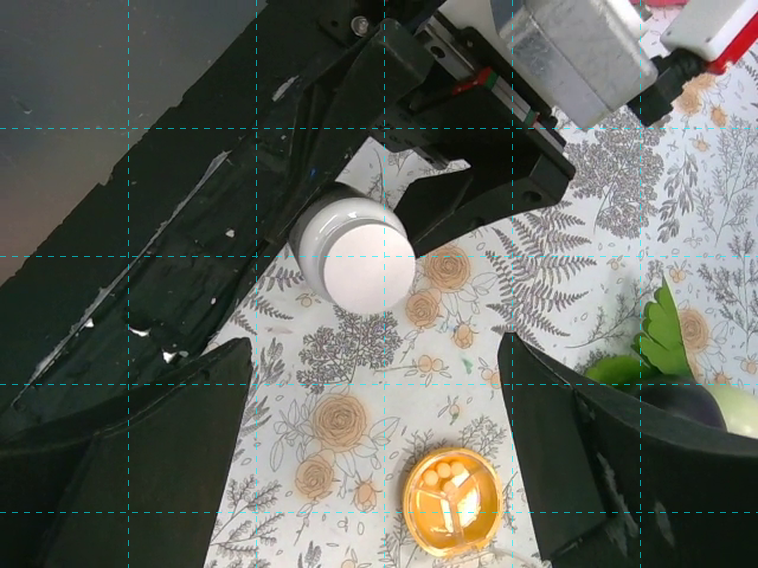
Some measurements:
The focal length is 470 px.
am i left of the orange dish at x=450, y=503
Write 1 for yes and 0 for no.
1

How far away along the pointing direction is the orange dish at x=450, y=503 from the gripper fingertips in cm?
1.6 centimeters.

